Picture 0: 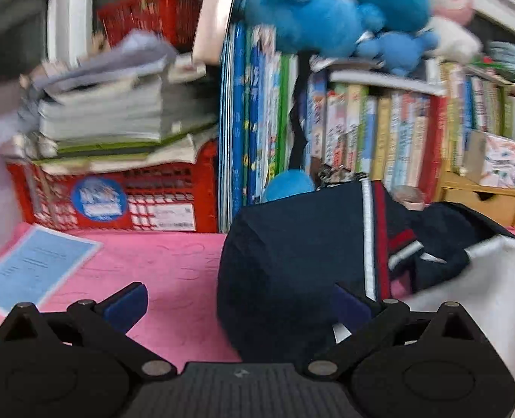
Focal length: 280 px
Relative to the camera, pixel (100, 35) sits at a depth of 472 mm.
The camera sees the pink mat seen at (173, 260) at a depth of 348 mm.
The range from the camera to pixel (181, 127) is 316 mm.
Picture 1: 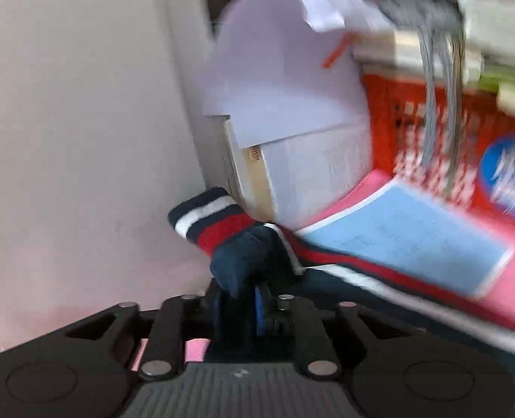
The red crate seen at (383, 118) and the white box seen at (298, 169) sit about 135 mm from each other.
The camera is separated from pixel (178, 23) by 145 mm.
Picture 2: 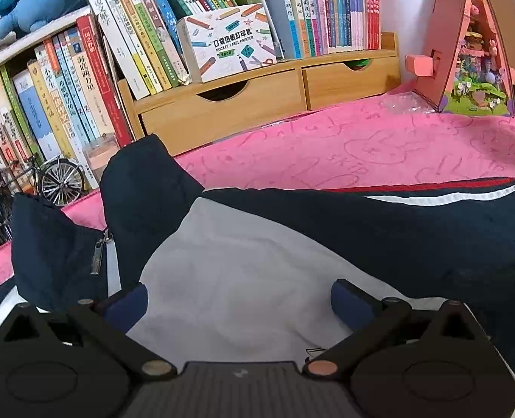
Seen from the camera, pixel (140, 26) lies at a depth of 310 mm.
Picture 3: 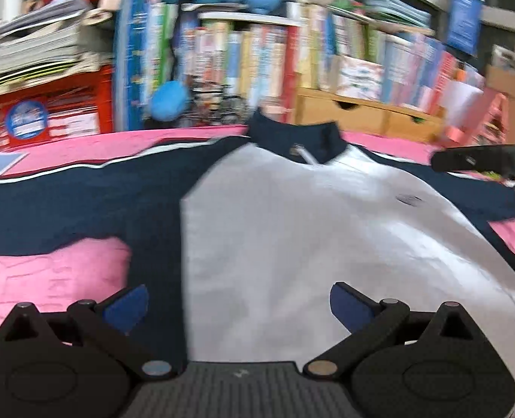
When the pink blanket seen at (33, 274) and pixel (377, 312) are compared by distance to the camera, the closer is pixel (377, 312).
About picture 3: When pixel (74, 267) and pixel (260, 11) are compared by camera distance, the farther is pixel (260, 11).
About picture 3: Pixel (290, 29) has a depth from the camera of 494 mm.
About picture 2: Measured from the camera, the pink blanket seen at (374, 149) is 289 mm away.
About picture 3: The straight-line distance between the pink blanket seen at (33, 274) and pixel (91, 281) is 56 mm.
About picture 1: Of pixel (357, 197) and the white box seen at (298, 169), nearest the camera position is the white box seen at (298, 169).
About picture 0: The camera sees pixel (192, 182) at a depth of 375 mm.
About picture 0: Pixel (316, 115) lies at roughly 388 mm from the camera.
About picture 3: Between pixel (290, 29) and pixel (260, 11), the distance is 73 mm.
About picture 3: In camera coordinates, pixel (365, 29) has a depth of 523 mm.
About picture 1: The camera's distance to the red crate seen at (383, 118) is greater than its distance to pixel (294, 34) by 105 mm.
